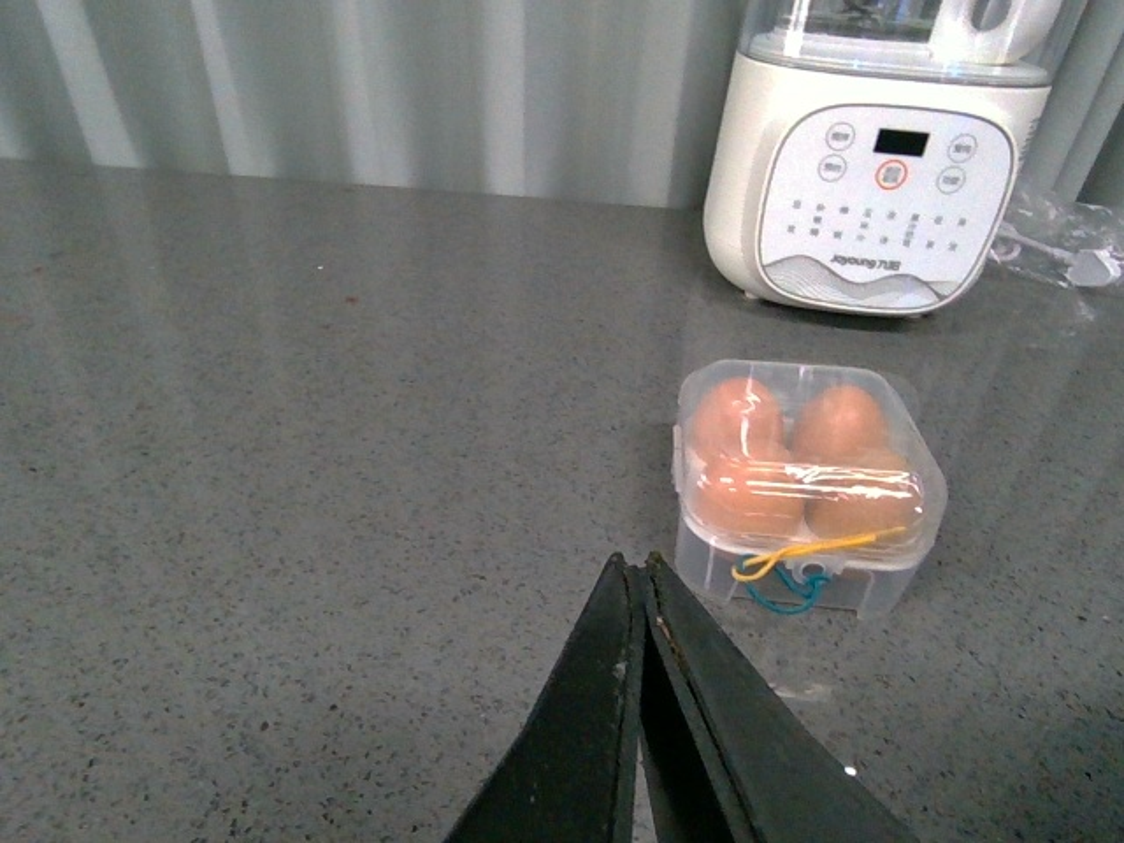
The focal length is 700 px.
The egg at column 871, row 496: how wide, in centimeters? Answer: 3.8 cm
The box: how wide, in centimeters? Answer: 10.3 cm
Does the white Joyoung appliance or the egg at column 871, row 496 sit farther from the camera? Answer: the white Joyoung appliance
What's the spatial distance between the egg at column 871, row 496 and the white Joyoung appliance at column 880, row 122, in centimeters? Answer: 29.5 cm
